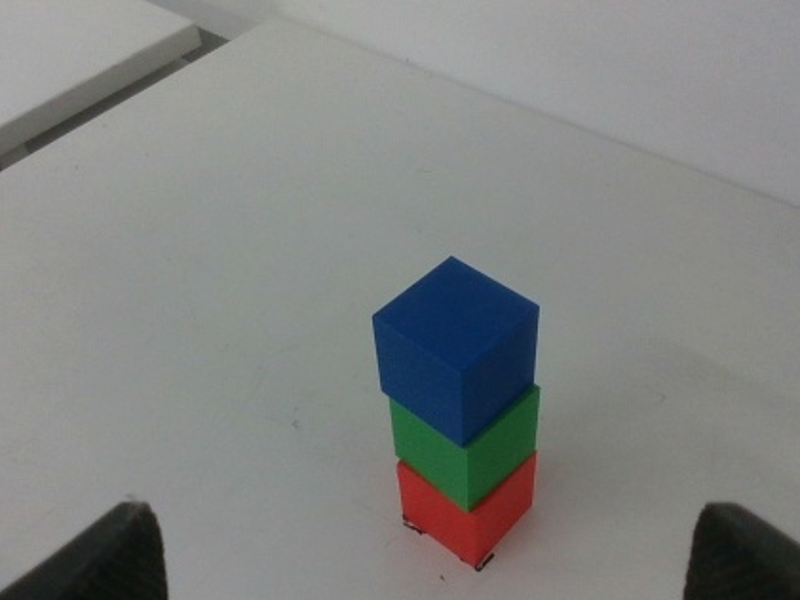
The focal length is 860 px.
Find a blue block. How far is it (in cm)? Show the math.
Location: (457, 329)
Opposite edges: (391, 300), (522, 392)
Size in the image = sqrt((522 - 391)^2 + (392 - 300)^2) = 160 px
Actual size: about 7.0 cm
Depth = focal length * actual size / size in the image = 860 * 7.0 / 160 = 37.6 cm
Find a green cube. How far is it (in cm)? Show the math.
Location: (468, 468)
Opposite edges: (399, 459), (534, 444)
Size in the image = sqrt((534 - 399)^2 + (459 - 444)^2) = 136 px
Actual size: about 6.4 cm
Depth = focal length * actual size / size in the image = 860 * 6.4 / 136 = 40.5 cm
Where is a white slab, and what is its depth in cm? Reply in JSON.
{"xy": [94, 344], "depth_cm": 57.2}
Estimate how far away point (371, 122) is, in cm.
71.3
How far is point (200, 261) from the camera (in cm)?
61.6
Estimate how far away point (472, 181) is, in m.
0.653
